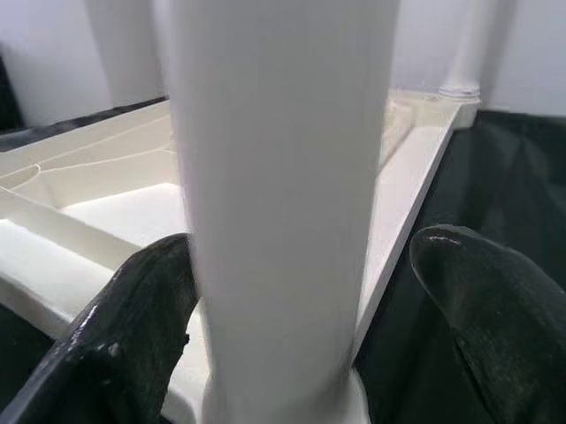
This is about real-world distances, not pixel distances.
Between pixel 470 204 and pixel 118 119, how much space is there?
359mm

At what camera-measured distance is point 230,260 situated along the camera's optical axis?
0.211ft

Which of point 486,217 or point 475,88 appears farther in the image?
point 475,88

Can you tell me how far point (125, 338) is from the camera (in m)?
0.058

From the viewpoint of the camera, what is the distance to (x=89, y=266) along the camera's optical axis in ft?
0.597

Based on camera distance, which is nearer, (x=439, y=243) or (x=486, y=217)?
(x=439, y=243)

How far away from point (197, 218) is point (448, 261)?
0.058 metres

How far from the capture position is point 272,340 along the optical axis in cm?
7.0

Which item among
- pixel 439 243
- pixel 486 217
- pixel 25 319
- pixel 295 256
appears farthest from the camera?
pixel 486 217

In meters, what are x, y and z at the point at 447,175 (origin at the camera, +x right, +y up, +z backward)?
(0.144, 0.029, -0.306)

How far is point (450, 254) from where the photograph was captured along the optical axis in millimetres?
82

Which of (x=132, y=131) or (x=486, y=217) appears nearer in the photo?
(x=486, y=217)

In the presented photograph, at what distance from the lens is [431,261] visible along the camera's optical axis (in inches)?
3.54

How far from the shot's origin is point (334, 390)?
8.4cm

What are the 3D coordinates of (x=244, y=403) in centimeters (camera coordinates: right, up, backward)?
(-0.9, -4.5, -8.1)

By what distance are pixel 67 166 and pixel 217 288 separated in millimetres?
293

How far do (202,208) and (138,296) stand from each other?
0.065 ft

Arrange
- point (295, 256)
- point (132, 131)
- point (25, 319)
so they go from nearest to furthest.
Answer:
point (295, 256), point (25, 319), point (132, 131)

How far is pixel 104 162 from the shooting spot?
29.4 centimetres

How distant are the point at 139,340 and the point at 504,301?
0.211 feet

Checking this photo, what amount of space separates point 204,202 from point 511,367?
0.061 metres

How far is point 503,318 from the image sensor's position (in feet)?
0.206

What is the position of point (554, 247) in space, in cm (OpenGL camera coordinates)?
(16.0, -2.3, -20.7)
